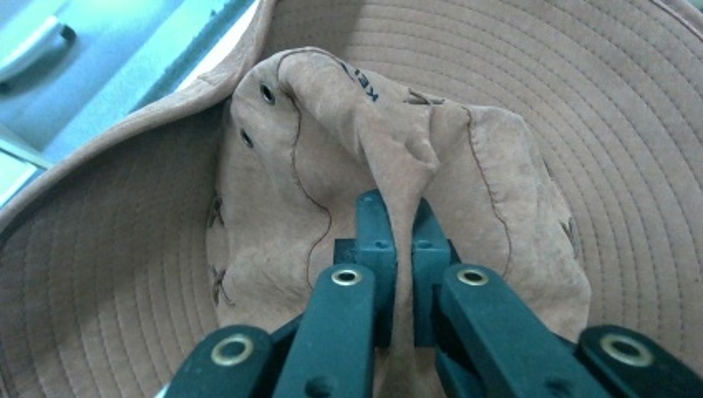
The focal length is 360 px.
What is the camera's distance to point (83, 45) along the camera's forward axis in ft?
4.88

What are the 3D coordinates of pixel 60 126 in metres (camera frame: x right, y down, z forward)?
(-1.083, -0.268, 1.332)

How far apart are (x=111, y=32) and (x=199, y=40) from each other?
42.7 centimetres

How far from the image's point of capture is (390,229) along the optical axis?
0.301 feet

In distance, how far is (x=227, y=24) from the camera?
1405 mm

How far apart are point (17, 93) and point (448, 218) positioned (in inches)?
76.93

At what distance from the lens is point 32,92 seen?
1.44m

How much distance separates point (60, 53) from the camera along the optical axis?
1.50 m

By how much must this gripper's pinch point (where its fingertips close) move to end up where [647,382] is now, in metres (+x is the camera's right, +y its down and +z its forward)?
(0.031, 0.019, -0.063)

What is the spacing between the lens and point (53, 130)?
1.33 meters

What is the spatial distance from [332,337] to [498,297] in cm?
3.2

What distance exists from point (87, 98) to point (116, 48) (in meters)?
0.25

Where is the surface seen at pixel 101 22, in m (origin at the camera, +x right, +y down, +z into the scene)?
(-1.063, -0.755, 1.526)

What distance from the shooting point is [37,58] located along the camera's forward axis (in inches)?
57.81

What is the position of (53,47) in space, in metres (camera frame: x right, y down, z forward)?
(-1.244, -0.635, 1.496)

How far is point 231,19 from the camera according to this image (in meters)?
1.41

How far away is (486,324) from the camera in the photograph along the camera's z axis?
0.06 meters

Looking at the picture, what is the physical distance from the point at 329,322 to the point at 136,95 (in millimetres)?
1538

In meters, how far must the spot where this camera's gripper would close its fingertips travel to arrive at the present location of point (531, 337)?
0.06

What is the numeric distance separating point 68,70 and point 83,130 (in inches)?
13.63
